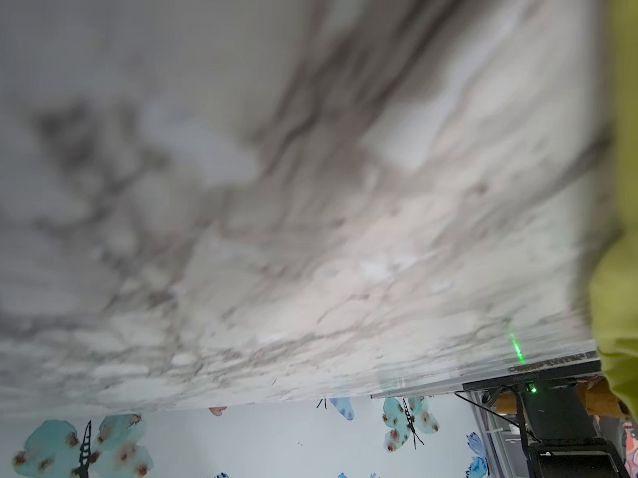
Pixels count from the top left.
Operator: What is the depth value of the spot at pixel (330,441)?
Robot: ~55.2 centimetres
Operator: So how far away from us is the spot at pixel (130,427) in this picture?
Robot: ~41.0 centimetres
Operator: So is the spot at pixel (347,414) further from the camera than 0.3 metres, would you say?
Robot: yes
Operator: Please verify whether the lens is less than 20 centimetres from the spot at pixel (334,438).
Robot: no
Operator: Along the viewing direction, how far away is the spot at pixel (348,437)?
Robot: ~57.7 centimetres
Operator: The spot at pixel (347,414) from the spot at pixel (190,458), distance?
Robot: ~31.1 centimetres
